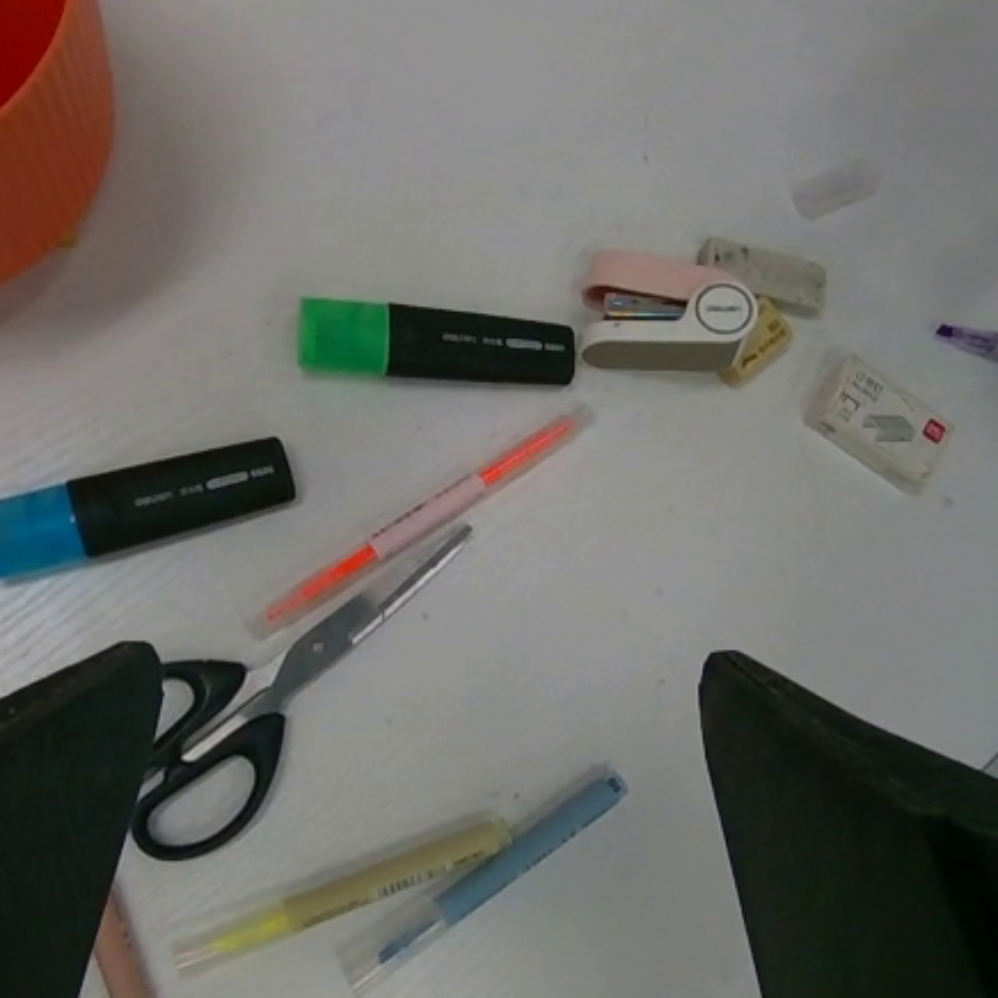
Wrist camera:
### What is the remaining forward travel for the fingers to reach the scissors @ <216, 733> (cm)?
6.5

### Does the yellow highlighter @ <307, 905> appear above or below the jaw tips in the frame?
below

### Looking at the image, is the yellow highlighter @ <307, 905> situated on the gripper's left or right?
left

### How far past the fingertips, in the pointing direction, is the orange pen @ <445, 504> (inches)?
5.6

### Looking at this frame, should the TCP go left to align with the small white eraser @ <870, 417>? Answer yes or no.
no

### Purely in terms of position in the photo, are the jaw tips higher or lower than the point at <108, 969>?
higher

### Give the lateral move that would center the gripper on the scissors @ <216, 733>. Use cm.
left by 7.7

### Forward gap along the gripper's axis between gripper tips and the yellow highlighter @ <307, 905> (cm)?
1.9

